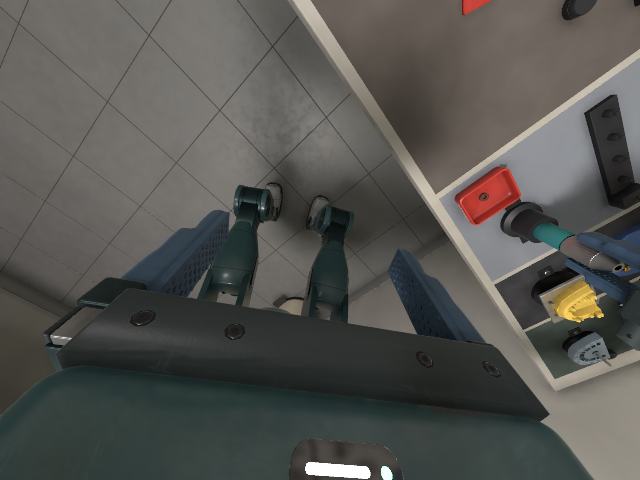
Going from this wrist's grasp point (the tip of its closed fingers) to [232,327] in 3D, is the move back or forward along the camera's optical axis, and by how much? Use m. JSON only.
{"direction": "back", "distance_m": 0.097}

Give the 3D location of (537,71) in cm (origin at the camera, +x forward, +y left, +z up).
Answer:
(28.5, -27.1, 21.0)

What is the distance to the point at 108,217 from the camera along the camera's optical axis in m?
1.229

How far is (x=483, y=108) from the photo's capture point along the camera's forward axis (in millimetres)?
303

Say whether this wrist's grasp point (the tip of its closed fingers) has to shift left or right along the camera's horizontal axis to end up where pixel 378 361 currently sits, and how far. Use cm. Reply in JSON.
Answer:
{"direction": "right", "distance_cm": 1.8}

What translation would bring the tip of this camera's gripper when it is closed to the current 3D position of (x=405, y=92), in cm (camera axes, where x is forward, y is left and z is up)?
(14.0, -11.3, 19.1)

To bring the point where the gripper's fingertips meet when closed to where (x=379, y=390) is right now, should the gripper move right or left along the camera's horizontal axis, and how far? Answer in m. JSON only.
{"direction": "right", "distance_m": 0.017}

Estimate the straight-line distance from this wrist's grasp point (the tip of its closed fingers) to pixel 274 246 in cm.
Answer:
121.0

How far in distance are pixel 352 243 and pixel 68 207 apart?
4.996 feet

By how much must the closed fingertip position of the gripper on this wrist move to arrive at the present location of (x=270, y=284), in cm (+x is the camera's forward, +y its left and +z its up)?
(131.1, 31.3, -28.2)

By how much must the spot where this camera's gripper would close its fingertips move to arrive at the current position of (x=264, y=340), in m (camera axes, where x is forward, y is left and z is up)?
(-0.097, 0.010, -0.022)

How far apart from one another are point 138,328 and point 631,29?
530 millimetres

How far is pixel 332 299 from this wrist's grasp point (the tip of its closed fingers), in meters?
0.469

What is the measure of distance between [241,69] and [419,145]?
95.6cm

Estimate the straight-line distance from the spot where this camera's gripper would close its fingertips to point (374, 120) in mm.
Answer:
238

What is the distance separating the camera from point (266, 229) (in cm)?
128.2

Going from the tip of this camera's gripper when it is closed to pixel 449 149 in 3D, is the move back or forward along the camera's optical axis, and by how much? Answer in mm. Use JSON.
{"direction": "forward", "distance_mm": 174}

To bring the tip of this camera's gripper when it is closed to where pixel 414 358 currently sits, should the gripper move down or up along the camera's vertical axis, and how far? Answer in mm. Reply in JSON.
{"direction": "down", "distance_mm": 29}

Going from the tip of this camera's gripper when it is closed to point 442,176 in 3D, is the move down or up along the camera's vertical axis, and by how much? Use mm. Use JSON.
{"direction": "up", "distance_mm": 98}

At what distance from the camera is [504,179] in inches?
13.51
